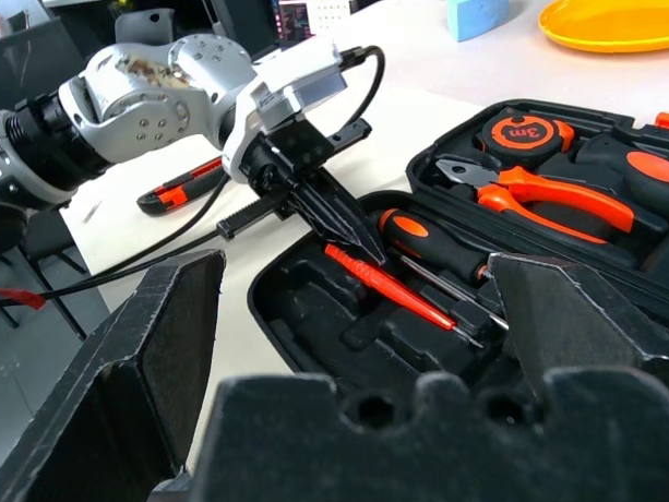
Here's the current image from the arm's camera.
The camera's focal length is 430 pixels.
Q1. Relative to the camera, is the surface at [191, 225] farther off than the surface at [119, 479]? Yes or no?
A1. Yes

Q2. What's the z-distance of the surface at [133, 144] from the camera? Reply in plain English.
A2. Looks like 27.9 cm.

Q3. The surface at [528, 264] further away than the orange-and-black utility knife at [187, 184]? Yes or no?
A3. No

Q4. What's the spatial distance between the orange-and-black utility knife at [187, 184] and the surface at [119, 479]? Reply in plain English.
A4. About 39.2 cm.

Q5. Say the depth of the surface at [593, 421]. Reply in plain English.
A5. I'd estimate 4.7 cm.

